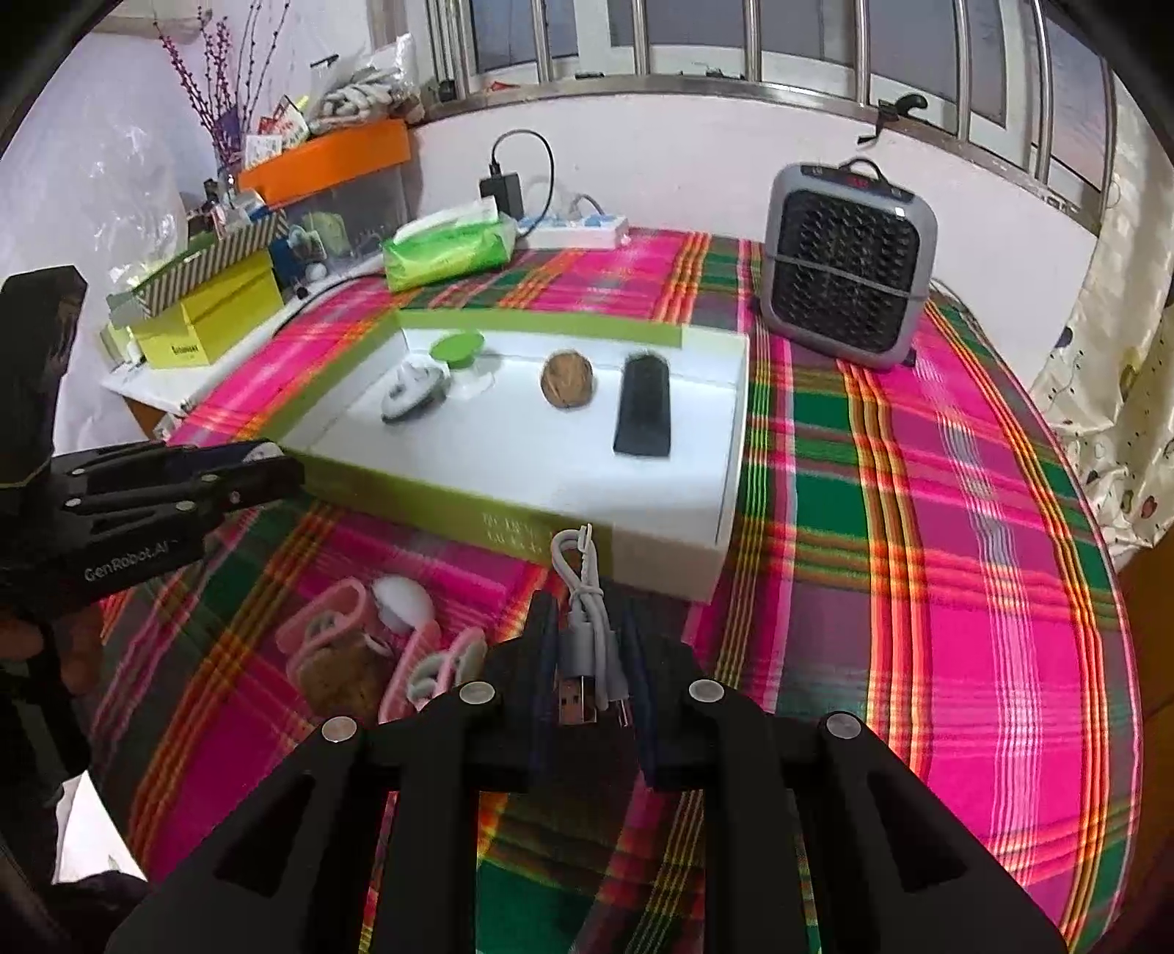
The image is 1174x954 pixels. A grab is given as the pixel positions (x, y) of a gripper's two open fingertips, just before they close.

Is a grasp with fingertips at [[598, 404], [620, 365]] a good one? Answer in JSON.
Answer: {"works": false, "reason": "slips"}

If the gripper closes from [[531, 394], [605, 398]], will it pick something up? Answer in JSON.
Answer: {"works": true}

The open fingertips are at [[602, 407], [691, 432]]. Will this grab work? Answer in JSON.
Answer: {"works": true}

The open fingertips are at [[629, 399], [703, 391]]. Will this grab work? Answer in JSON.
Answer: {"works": false, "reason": "finger_hits_object"}

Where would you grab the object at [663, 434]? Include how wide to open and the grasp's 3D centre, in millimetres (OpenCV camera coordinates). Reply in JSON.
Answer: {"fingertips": [[605, 418], [685, 409]], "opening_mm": 43, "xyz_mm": [32, -41, 231]}

